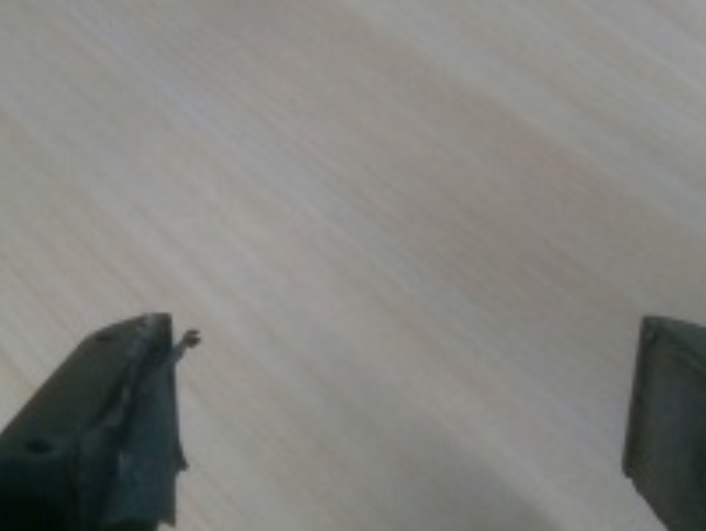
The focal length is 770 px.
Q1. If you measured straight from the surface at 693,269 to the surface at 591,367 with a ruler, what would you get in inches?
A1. Going straight from the surface at 693,269 to the surface at 591,367 covers 1.3 inches.

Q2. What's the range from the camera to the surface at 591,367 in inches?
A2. The surface at 591,367 has a depth from the camera of 5.9 inches.

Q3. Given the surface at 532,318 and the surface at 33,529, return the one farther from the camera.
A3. Of the surface at 532,318 and the surface at 33,529, the more remote from the camera is the surface at 532,318.

